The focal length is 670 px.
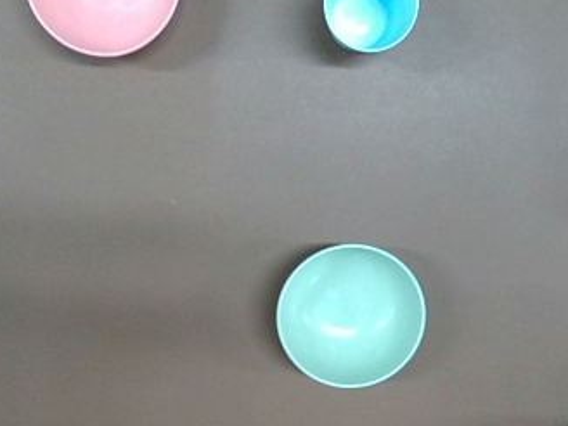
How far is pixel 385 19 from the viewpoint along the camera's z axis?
1.999ft

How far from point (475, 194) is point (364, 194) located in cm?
10.5

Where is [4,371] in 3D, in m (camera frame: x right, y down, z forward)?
(-0.282, 0.160, 0.660)

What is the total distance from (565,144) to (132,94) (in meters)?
0.409

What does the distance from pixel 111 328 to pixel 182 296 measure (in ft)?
0.256

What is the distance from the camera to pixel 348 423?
26.40 inches

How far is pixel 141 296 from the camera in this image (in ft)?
2.139

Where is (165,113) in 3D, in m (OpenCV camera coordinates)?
(-0.111, -0.093, 0.630)

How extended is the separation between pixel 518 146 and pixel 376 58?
0.158 m

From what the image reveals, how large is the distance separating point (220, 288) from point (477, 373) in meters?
0.268

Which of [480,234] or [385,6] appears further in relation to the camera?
[480,234]

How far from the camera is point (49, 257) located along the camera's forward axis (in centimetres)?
64.6

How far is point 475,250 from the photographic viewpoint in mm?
649

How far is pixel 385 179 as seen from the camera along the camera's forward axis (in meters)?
0.640

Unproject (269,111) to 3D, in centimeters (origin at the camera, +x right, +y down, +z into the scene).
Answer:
(-1.4, -9.4, 63.1)

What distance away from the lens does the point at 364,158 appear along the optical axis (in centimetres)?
63.8

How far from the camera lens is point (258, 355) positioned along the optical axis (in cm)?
66.1

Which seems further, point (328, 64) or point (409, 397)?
point (409, 397)

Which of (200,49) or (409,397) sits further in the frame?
(409,397)

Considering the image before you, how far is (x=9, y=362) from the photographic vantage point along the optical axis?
65.9 centimetres

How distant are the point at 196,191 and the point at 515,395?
1.232 ft
